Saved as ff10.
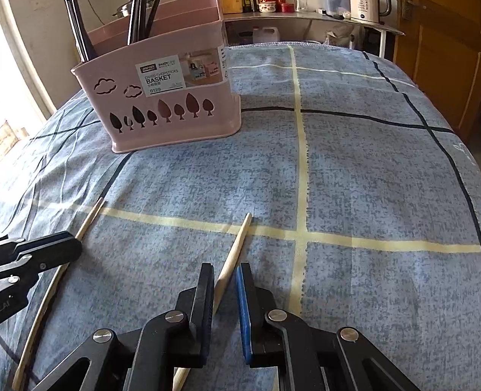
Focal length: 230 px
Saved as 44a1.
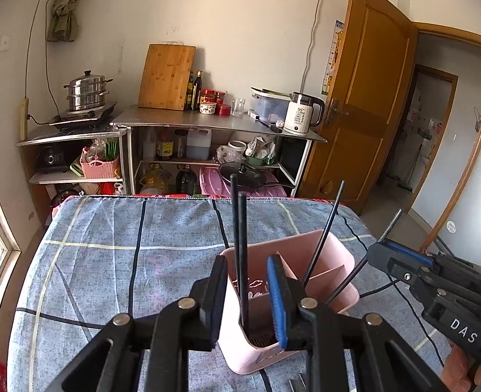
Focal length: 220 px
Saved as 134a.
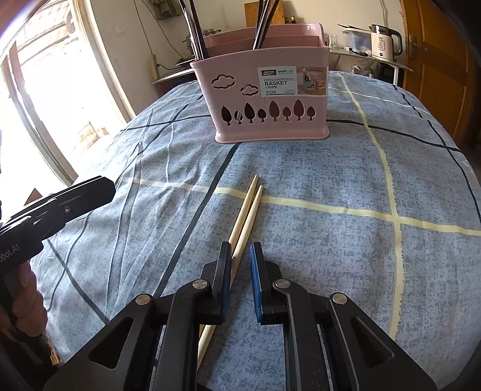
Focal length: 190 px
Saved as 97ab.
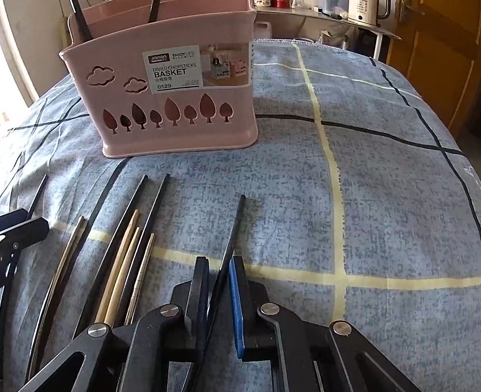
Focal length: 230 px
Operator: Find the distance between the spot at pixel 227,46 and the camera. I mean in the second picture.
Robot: 118.7 centimetres.
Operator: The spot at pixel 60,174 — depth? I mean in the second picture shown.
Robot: 93.1 centimetres.
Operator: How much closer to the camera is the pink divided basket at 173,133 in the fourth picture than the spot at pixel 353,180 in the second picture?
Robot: 142.5 centimetres.
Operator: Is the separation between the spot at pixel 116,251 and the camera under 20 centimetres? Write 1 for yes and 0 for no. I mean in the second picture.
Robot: 0
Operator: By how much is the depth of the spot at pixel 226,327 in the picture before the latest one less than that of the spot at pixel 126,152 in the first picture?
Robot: 12.7 centimetres.
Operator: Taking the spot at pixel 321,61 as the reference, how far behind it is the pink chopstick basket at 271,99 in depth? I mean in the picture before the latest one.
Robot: 4.7 centimetres.
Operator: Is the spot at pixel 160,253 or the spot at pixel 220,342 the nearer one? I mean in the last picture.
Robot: The spot at pixel 220,342.
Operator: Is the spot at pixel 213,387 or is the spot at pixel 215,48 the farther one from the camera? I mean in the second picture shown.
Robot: The spot at pixel 215,48.
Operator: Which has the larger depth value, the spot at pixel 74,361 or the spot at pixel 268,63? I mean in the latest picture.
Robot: The spot at pixel 268,63.
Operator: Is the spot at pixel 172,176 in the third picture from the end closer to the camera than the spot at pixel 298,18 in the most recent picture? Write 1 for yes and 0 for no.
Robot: 0
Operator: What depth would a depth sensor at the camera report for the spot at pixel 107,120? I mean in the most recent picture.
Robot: 16.5 centimetres.
